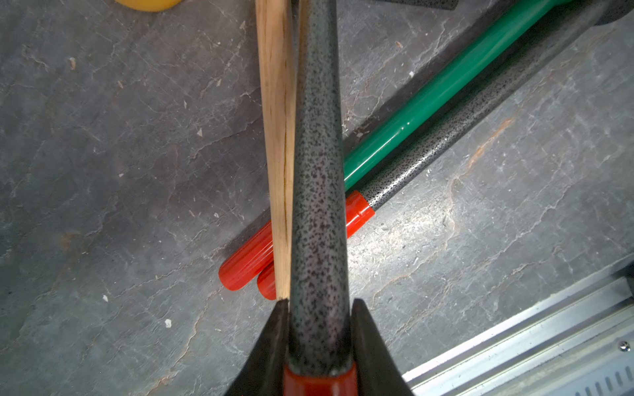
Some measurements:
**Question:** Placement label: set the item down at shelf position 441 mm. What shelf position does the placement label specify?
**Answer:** The placement label specifies a shelf position of 441 mm.

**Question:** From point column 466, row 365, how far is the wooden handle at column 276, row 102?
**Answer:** Looks like 287 millimeters.

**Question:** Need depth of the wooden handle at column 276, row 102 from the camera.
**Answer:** I'd estimate 152 millimeters.

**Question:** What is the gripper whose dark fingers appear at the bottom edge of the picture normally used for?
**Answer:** It is normally used for grasping and holding objects.

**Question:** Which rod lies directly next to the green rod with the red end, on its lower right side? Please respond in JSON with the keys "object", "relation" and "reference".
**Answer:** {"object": "speckled grey rod with a red end", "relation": "next to", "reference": "green rod with a red end"}

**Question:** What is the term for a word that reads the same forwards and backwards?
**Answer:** Such a word is called a palindrome.

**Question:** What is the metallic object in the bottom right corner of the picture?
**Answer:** A silver metal rail

